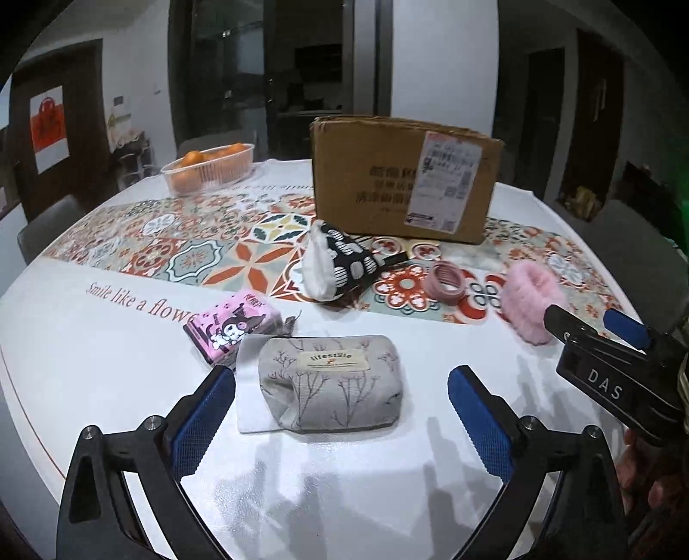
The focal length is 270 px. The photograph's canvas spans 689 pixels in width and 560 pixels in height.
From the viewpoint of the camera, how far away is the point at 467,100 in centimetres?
102.8

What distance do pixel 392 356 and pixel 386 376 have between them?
0.025 m

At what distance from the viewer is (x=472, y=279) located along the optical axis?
27.9cm

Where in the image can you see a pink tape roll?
(446, 281)

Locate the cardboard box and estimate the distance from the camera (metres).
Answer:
(405, 176), 0.285 metres

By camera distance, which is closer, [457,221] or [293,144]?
[457,221]

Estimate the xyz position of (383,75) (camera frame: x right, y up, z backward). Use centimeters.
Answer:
(22.6, 116.7, -105.5)

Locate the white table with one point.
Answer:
(86,366)

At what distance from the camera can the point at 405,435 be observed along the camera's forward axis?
0.154 metres

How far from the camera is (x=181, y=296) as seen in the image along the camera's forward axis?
257 mm

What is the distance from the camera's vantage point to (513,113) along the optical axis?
2.266 metres

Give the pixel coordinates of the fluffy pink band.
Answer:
(532,295)

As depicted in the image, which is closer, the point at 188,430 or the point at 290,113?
the point at 188,430

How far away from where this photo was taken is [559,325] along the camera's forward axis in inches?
4.99

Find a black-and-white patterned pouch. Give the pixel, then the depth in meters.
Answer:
(340,263), 0.227 meters

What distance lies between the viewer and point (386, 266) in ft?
0.932

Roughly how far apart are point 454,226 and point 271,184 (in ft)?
1.312

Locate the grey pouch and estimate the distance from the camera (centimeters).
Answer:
(331, 381), 15.2 centimeters

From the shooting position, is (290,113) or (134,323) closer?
(134,323)

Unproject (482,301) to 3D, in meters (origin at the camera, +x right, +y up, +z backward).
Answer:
(0.149, -0.009, -0.251)

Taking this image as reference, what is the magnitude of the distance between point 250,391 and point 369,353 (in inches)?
3.61

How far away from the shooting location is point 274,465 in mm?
138

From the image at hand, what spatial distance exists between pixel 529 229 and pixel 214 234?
549 mm
